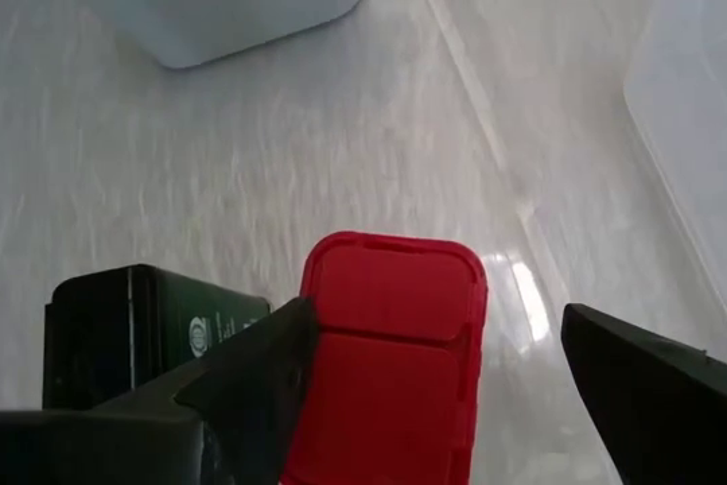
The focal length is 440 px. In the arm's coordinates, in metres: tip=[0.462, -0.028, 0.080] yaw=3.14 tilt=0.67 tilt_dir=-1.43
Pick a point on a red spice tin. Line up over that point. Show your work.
Red spice tin: at (393, 336)
Spot straight below the gripper: (443, 319)
Gap right in the image ≈ -0.012 m
Gap up in the image ≈ -0.004 m
Image right, in the arm's axes = (cos(yaw), sin(yaw)) = (cos(3.14), sin(3.14)) = (-1.000, 0.002)
Image up, in the arm's axes = (-sin(yaw), cos(yaw)) = (-0.002, -1.000)
Move = gap right × image right + gap up × image up = -0.012 × (-1.000, 0.002) + (-0.004) × (-0.002, -1.000) = (0.012, 0.004) m
Goal = tip + move = (0.462, -0.028) + (0.012, 0.004) = (0.474, -0.024) m
Distance to move = √(0.012² + 0.004²) = 0.013 m
Lined up before the move (within 0.02 m)? 0.013 < 0.02, so yes
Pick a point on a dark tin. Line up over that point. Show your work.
Dark tin: at (139, 336)
Spot straight below the gripper: (443, 319)
Gap right in the image ≈ -0.079 m
Gap up in the image ≈ -0.003 m
Image right, in the arm's axes = (cos(yaw), sin(yaw)) = (cos(3.14), sin(3.14)) = (-1.000, 0.002)
Image up, in the arm's axes = (-sin(yaw), cos(yaw)) = (-0.002, -1.000)
Move = gap right × image right + gap up × image up = -0.079 × (-1.000, 0.002) + (-0.003) × (-0.002, -1.000) = (0.079, 0.003) m
Goal = tip + move = (0.462, -0.028) + (0.079, 0.003) = (0.541, -0.025) m
Distance to move = √(0.079² + 0.003²) = 0.079 m
Lined up before the move (within 0.02 m)? 0.079 ≥ 0.02, so no
